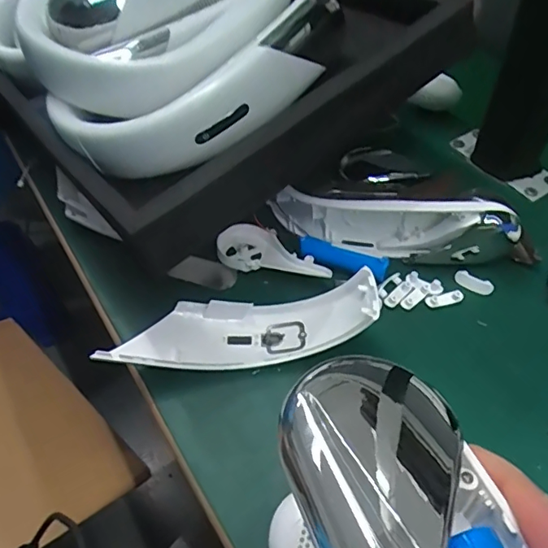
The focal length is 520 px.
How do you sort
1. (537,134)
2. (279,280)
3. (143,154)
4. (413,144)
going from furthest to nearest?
1. (413,144)
2. (537,134)
3. (279,280)
4. (143,154)

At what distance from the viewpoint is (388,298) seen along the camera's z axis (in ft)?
1.246

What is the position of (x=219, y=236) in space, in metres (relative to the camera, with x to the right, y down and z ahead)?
(-0.043, -0.030, 0.410)

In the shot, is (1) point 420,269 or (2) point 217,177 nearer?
(2) point 217,177

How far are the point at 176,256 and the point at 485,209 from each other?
0.221 meters

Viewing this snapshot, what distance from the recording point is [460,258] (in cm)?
40.2

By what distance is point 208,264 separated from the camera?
0.411m

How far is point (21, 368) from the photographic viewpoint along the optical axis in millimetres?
768

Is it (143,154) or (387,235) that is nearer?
(143,154)

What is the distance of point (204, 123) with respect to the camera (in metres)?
0.325

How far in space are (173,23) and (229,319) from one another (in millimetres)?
231

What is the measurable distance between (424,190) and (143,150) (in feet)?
0.796

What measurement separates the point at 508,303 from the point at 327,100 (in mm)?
196

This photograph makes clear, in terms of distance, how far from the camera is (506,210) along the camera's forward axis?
0.374 m

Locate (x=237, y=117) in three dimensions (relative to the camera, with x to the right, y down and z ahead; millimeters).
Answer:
(-24, -101, 334)

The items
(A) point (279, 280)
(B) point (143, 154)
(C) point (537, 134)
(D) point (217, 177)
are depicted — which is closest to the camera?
(D) point (217, 177)

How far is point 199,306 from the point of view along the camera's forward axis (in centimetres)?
36.9

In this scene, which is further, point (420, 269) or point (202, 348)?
point (420, 269)

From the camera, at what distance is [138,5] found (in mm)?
439

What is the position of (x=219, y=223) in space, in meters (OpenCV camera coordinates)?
(-0.035, -0.032, 0.333)

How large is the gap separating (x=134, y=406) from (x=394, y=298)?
3.339ft

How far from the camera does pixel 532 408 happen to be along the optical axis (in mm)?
322

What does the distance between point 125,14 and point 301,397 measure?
15.02 inches
